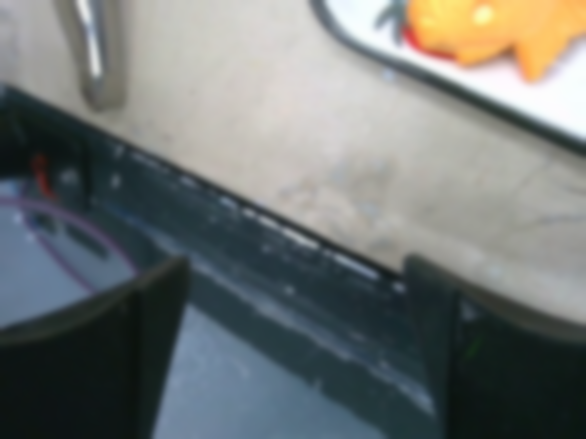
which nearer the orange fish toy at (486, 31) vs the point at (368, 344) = the orange fish toy at (486, 31)
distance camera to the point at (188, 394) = 363 millimeters
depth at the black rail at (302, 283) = 236 millimeters
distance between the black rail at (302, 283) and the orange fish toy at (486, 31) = 167 millimeters
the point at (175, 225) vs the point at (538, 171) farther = the point at (175, 225)
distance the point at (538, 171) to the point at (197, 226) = 216 millimeters
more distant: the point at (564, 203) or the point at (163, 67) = the point at (163, 67)
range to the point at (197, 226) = 270 millimeters
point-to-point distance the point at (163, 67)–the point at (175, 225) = 115 millimeters
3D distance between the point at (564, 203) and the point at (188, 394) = 359 millimeters
